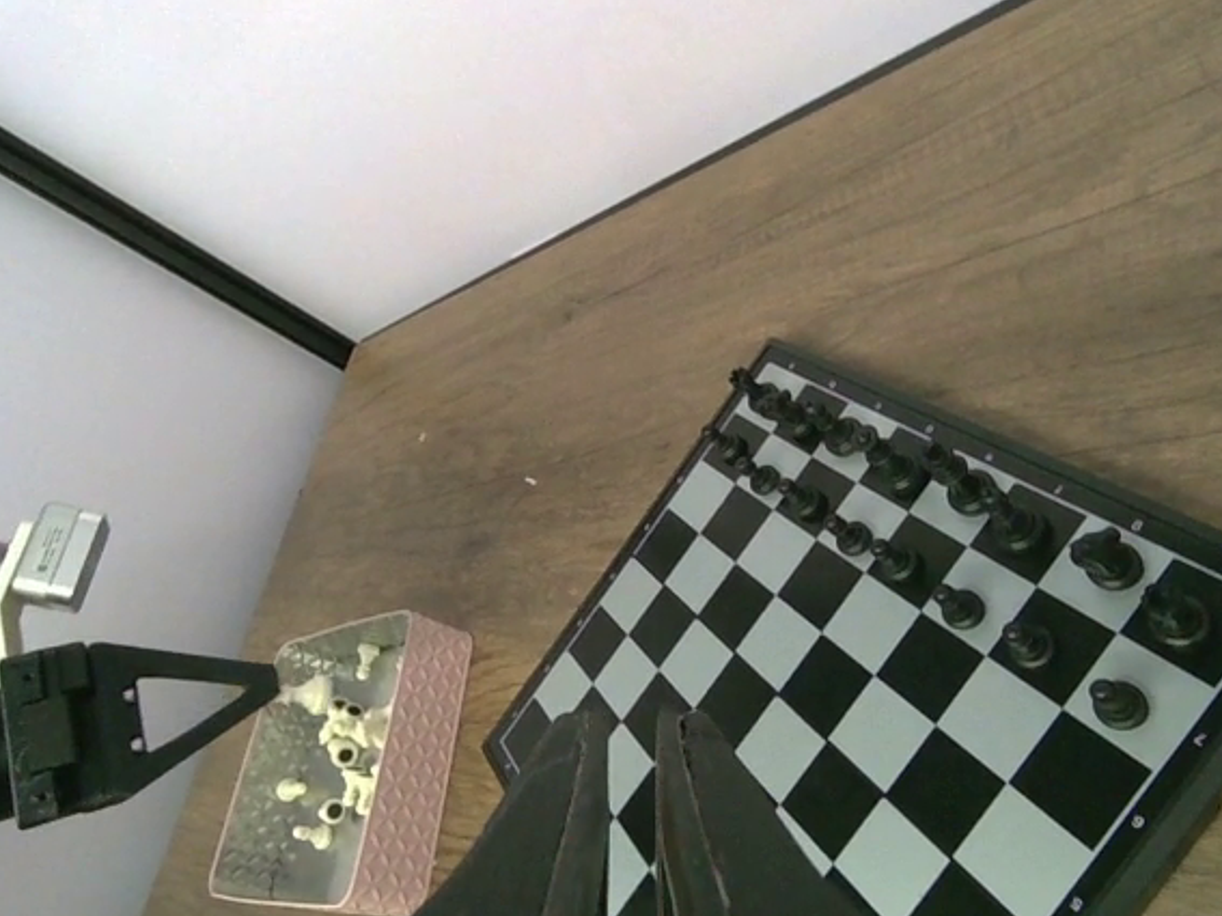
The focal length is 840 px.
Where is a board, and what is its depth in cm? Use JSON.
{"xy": [901, 673], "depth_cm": 32.7}
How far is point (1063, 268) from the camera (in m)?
0.377
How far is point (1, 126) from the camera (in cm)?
76.8
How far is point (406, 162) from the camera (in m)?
0.718
